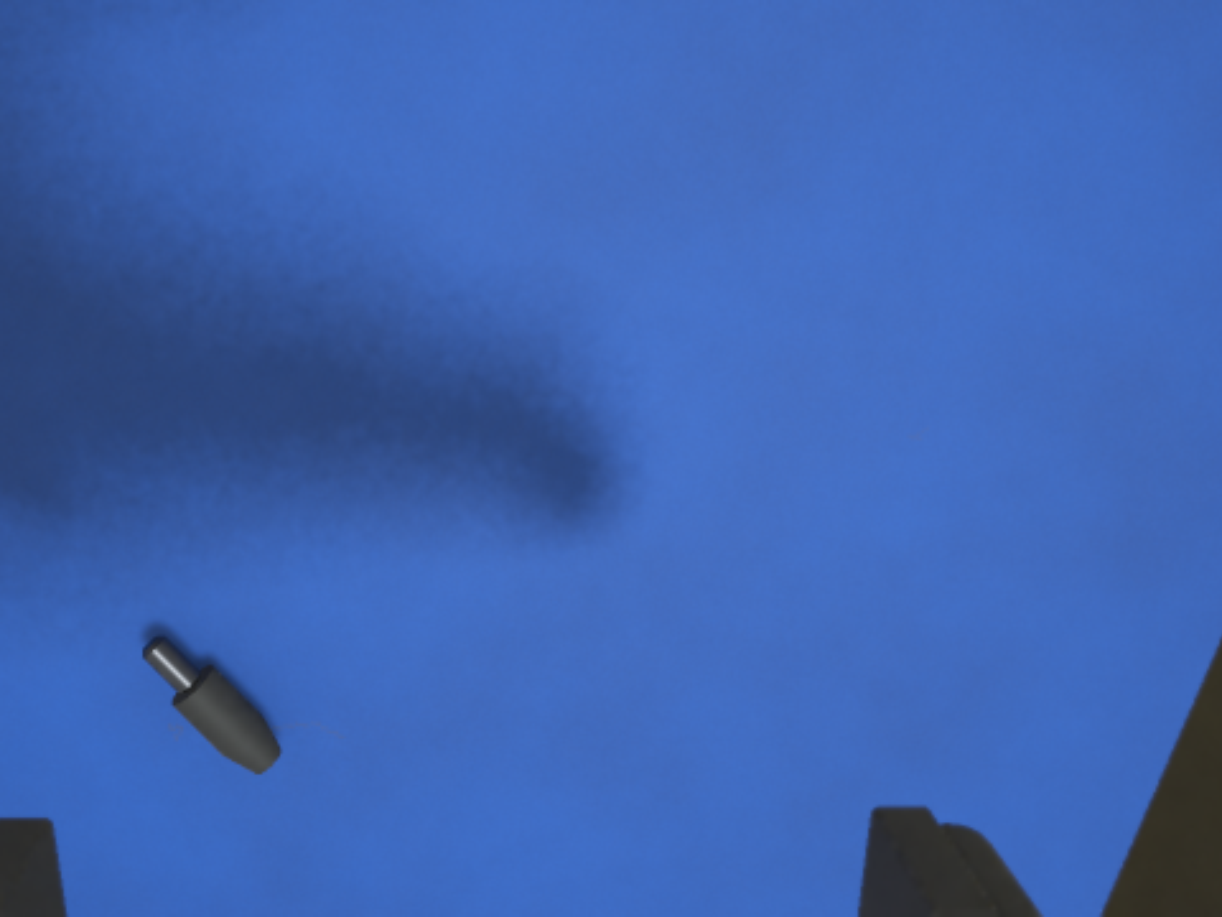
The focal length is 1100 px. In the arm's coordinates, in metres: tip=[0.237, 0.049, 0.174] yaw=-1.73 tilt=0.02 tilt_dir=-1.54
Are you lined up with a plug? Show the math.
Plug: at (215, 706)
Spot straight below the gripper: (451, 533)
Error right in the picture ~ -0.043 m
Error up in the picture ~ -0.029 m
Picture right, in the arm's axes = (cos(yaw), sin(yaw)) = (cos(-1.73), sin(-1.73)) = (-0.159, -0.987)
Picture up, in the arm's axes = (-sin(yaw), cos(yaw)) = (0.987, -0.159)
Move = error right * picture right + error up * picture up = -0.043 * (-0.159, -0.987) + (-0.029) * (0.987, -0.159) = (-0.022, 0.047) m
Target = tip + move = (0.237, 0.049) + (-0.022, 0.047) = (0.215, 0.096) m
Length of the move = sqrt((-0.022)**2 + 0.047**2) = 0.052 m
Lined up (within 0.02 m)? 0.052 >= 0.02, so no
